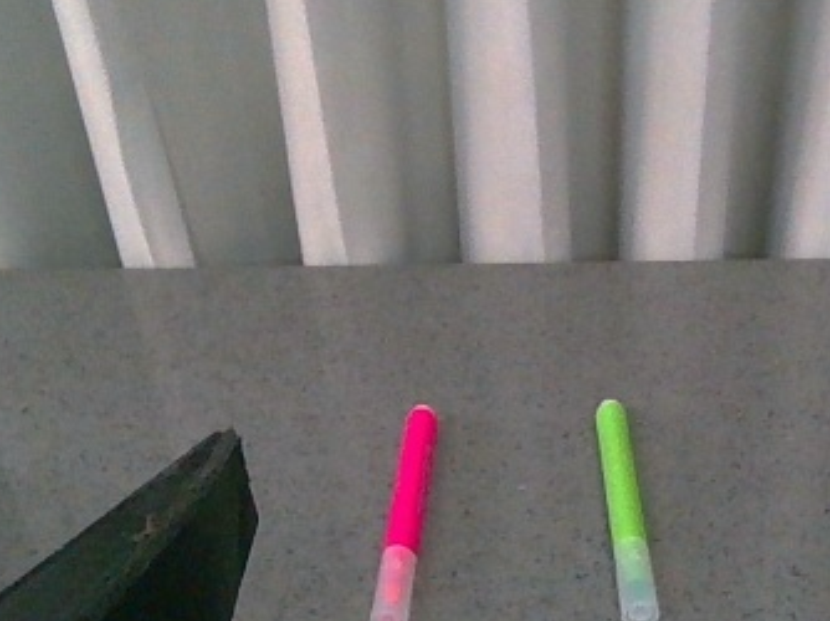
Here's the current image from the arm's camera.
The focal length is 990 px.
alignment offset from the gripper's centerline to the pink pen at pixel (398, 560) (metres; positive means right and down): (-0.08, 0.27)
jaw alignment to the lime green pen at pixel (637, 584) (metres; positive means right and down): (0.03, 0.27)
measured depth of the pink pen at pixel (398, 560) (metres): 0.43
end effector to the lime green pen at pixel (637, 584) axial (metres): 0.22
